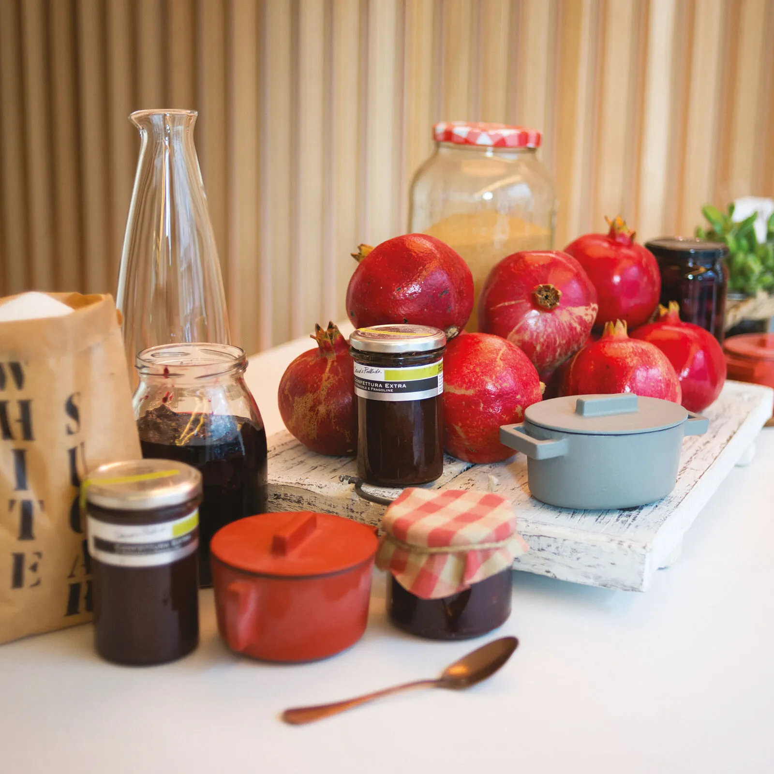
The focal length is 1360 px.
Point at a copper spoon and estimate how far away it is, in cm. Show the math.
Pixel: (447, 679)
Edge pixels: (285, 721), (517, 646)
Apparent size = √((517 − 285)² + (721 − 646)²) = 244 px
Physical size ≈ 15.0 cm
Depth = focal length × physical size ÷ apparent size = 1360 × 15.0 ÷ 244 = 83.6 cm
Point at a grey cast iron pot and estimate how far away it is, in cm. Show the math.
Pixel: (602, 449)
Edge pixels: (503, 443), (706, 430)
Apparent size = √((706 − 503)² + (443 − 430)²) = 203 px
Physical size ≈ 14.2 cm
Depth = focal length × physical size ÷ apparent size = 1360 × 14.2 ÷ 203 = 95.1 cm
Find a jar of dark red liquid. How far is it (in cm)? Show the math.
Pixel: (204, 429)
Edge pixels: (176, 346), (209, 585)
Apparent size = √((209 − 176)² + (585 − 346)²) = 241 px
Physical size ≈ 16.5 cm
Depth = focal length × physical size ÷ apparent size = 1360 × 16.5 ÷ 241 = 93.1 cm
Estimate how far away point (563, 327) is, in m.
1.13
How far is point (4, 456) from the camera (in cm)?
83.1
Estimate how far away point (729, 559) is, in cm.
102.2
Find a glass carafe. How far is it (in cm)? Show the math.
Pixel: (170, 242)
Edge pixels: (135, 381), (165, 110)
Apparent size = √((165 − 135)² + (381 − 110)²) = 273 px
Physical size ≈ 21.5 cm
Depth = focal length × physical size ÷ apparent size = 1360 × 21.5 ÷ 273 = 107.1 cm
